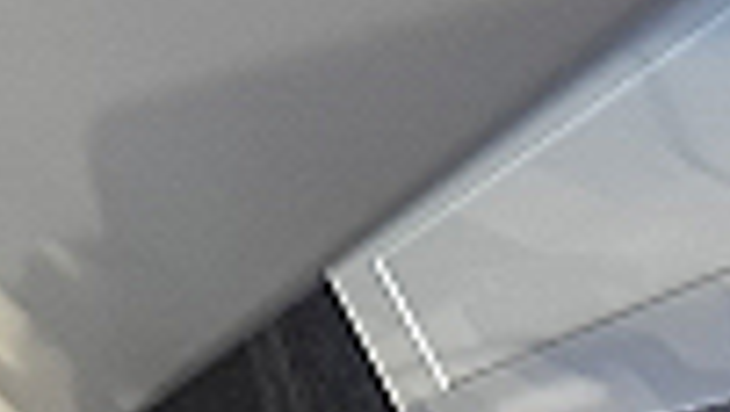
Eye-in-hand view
> depth of the surface at (249, 401)
around 90cm
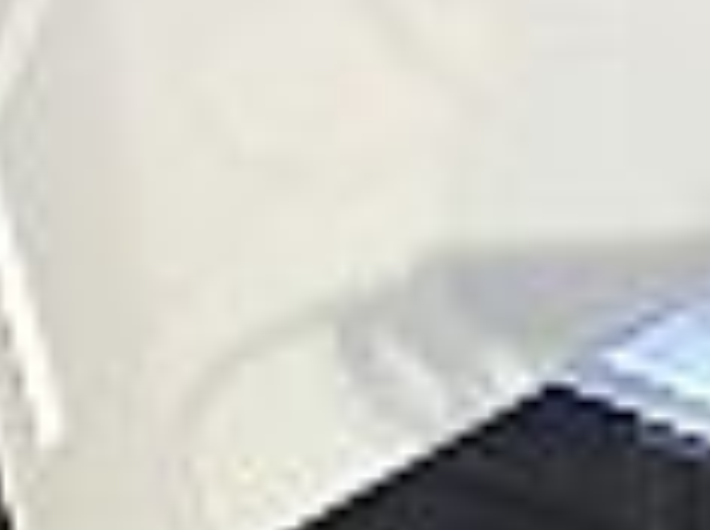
> depth of the white wardrobe door near (475, 78)
around 29cm
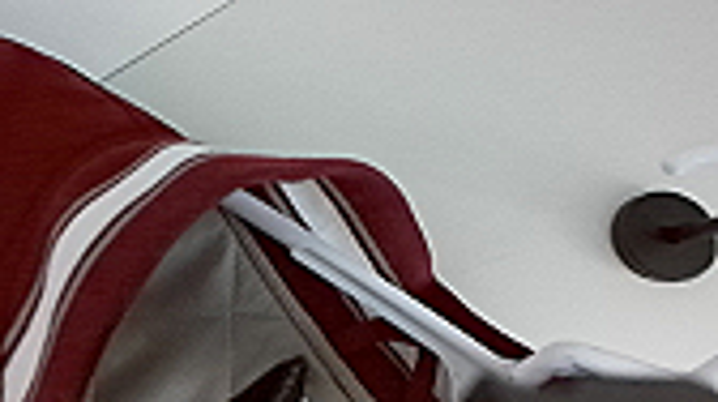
> depth of the surface at (651, 348)
around 19cm
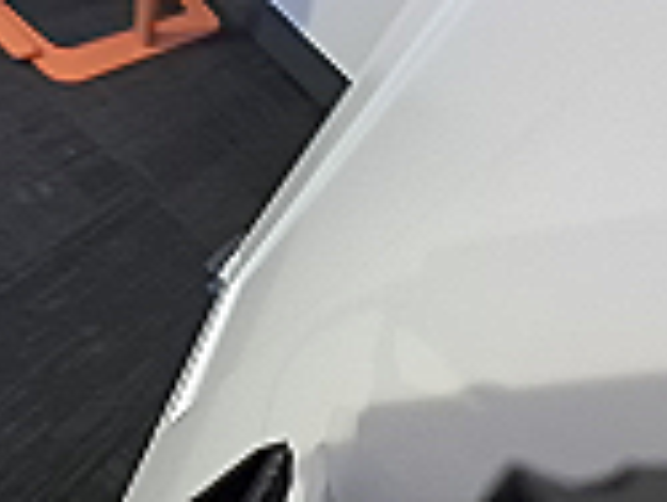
> depth of the surface at (248, 178)
around 93cm
